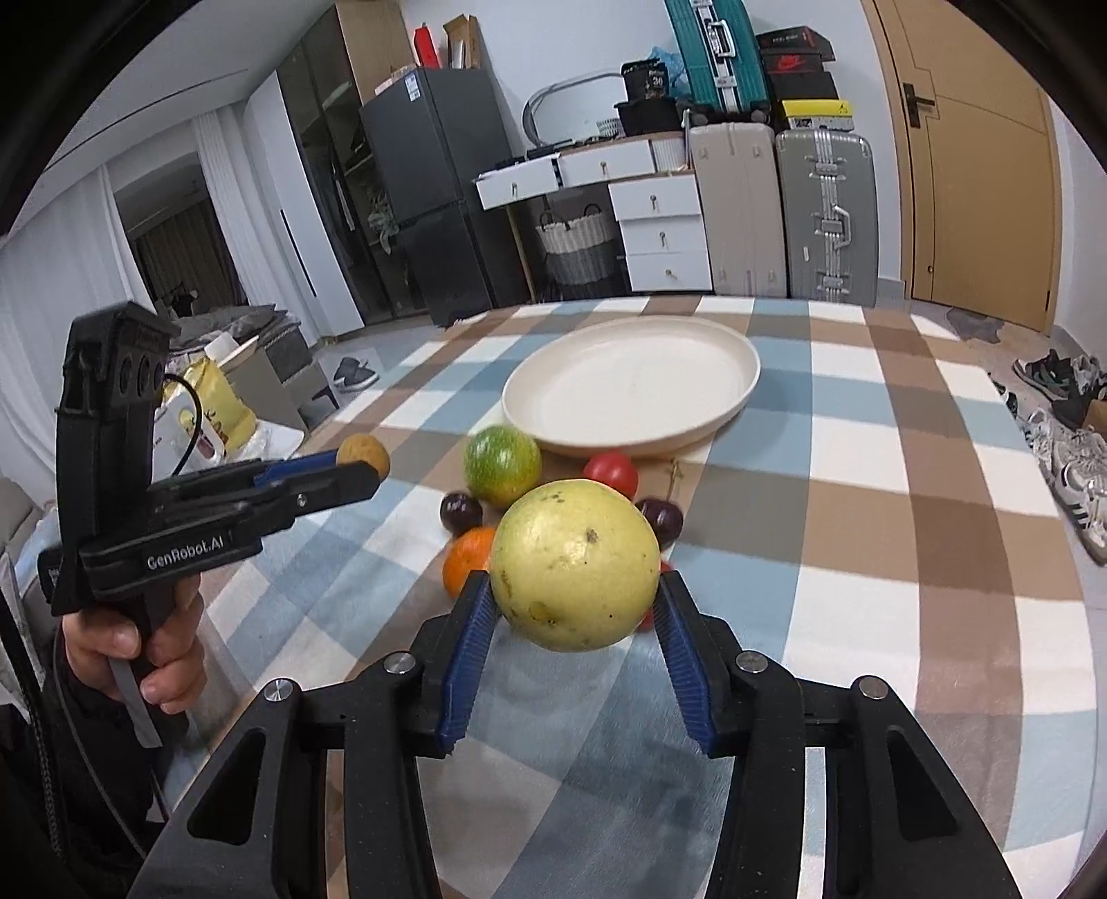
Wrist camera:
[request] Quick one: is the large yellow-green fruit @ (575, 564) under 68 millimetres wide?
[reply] Yes.
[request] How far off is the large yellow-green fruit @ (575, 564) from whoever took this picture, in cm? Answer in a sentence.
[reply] The camera is separated from the large yellow-green fruit @ (575, 564) by 9.5 centimetres.
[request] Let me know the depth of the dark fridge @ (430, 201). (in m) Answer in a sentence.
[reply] From the lens, the dark fridge @ (430, 201) is about 1.682 metres away.
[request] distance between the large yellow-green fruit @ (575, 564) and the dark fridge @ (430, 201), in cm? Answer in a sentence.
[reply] The actual distance between the large yellow-green fruit @ (575, 564) and the dark fridge @ (430, 201) is close to 222.7 centimetres.
